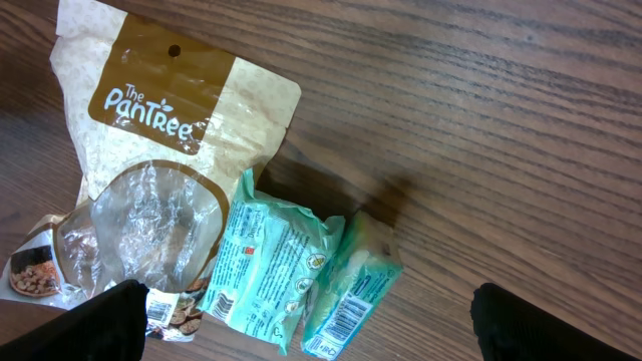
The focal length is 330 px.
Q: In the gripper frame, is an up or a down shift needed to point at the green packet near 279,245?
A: Down.
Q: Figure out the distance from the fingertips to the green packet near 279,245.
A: 10.7 cm.
